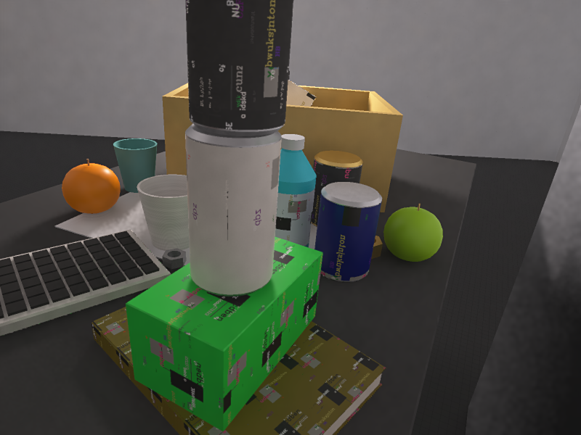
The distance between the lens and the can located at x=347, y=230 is 47.4cm.
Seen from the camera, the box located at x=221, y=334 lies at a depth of 26.9cm.
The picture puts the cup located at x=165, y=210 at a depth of 50.6cm.
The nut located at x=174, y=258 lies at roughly 50.2cm from the camera.
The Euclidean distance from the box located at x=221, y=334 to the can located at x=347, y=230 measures 24.2cm.
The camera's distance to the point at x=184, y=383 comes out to 29.0cm.
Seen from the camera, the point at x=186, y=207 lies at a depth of 51.4cm.
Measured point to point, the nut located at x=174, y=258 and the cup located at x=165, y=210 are 6.1cm apart.
